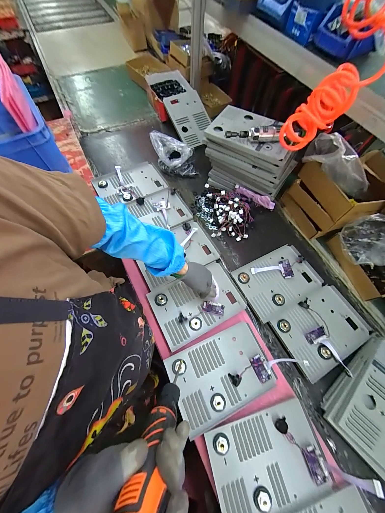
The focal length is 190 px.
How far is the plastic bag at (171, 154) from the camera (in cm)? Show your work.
Endpoints: (149, 133), (197, 173)
True span ≈ 27.2 cm
Apparent span = √((197 - 149)² + (173 - 133)²) = 62 px
Distance from the camera = focal length · true span / apparent span = 190 · 27.2 / 62 = 83.4 cm
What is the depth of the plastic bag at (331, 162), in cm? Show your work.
Endpoints: (310, 143), (368, 186)
True span ≈ 23.4 cm
Apparent span = √((368 - 310)² + (186 - 143)²) = 72 px
Distance from the camera = focal length · true span / apparent span = 190 · 23.4 / 72 = 61.8 cm
